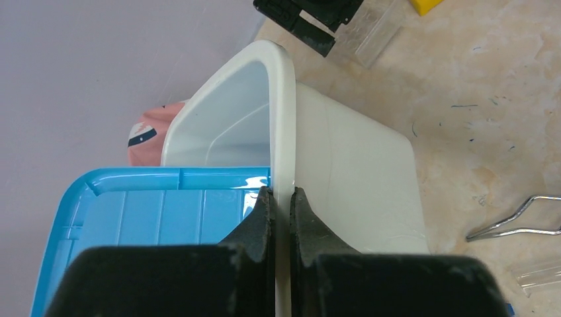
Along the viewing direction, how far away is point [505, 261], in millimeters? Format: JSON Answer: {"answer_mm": 259}
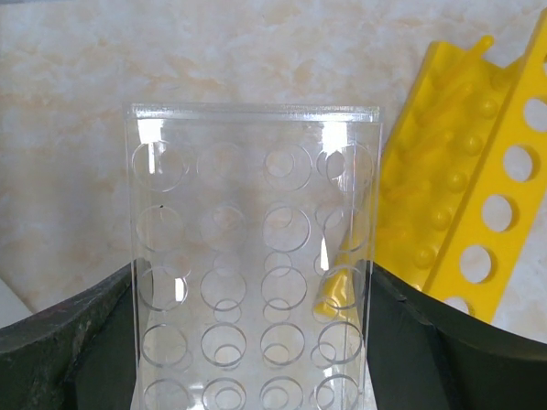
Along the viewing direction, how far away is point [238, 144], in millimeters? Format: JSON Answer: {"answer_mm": 132}
